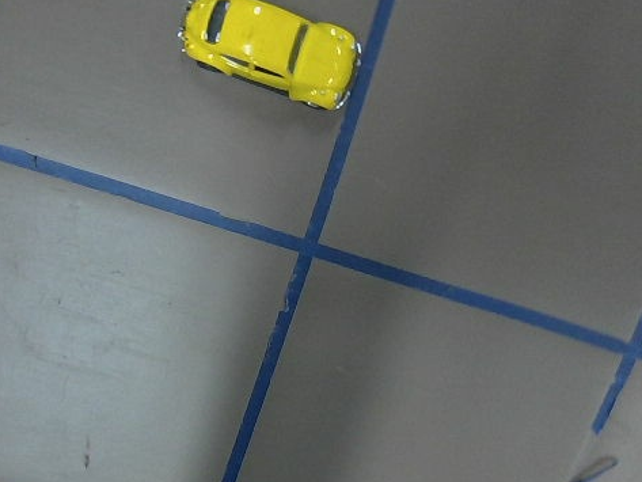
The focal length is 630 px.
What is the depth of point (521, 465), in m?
0.463
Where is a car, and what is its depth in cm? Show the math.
Position in the image: (236, 35)
Opposite edges: (184, 16), (353, 76)
Size in pixels = √((353 − 184)² + (76 − 16)²) = 179 px
Physical size ≈ 11.0 cm
Depth = focal length × physical size ÷ size in pixels = 630 × 11.0 ÷ 179 = 38.7 cm
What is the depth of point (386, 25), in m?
0.404
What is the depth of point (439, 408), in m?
0.454
